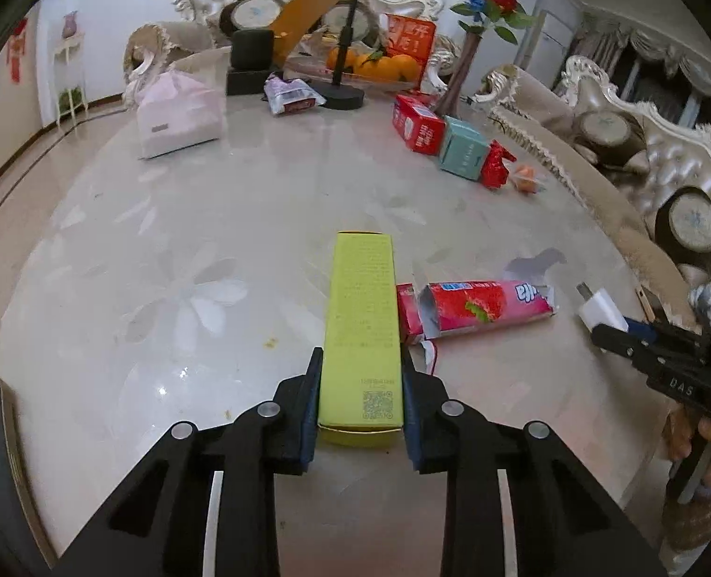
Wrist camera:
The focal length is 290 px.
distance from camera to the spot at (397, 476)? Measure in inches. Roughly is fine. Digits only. 4
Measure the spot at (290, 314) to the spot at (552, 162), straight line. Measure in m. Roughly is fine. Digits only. 1.07
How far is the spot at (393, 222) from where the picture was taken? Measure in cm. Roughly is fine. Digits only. 21
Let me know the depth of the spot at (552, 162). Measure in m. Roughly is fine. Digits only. 0.77
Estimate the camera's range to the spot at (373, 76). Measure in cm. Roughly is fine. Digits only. 43
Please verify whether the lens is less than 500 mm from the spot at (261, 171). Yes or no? yes
